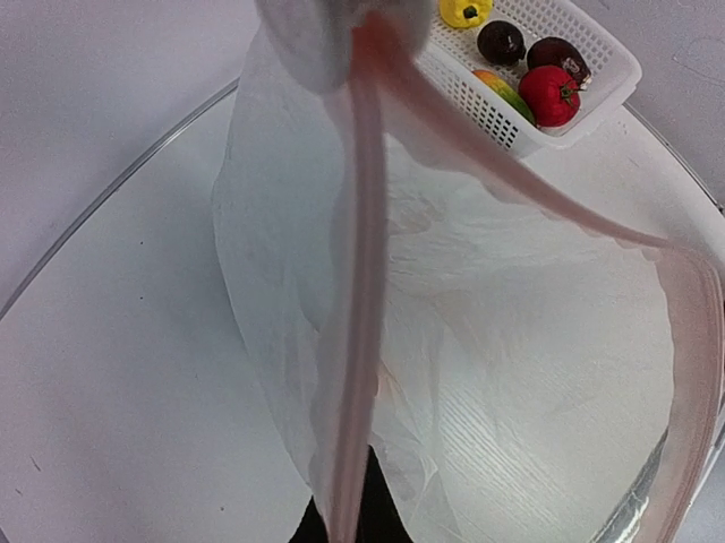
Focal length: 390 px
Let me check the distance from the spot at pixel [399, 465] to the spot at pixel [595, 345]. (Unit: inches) Roughly 9.8 in.
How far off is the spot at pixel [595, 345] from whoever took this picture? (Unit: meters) That's 0.365 m.
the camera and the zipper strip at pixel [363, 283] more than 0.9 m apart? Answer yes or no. No.
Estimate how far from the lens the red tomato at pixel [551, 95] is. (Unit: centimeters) 37.9 cm or so.
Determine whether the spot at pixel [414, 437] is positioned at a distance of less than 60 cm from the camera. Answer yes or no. Yes.
